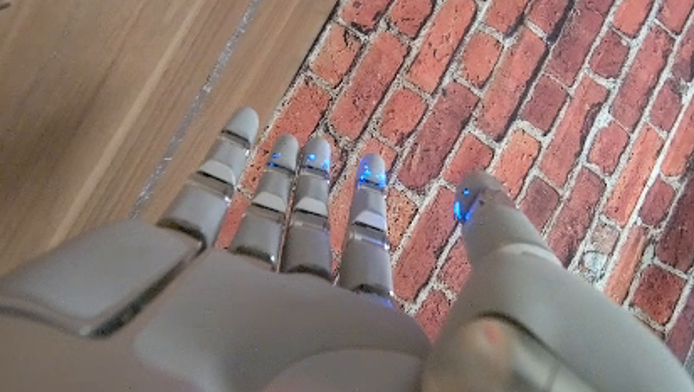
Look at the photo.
estimated depth of the spot at (54, 73):
6.7 in
camera range to the spot at (84, 227):
10.2 in
the spot at (123, 4) camera distance:
7.4 in
distance between the spot at (84, 227) and the spot at (545, 174):
25.3 in
farther item, the spot at (148, 59) vs the spot at (81, 68):
The spot at (148, 59)
the spot at (382, 32) observed depth:
23.9 in
the spot at (545, 174) depth (from camera):
25.0 in
the spot at (81, 68)–the spot at (54, 73) distance:
0.6 in
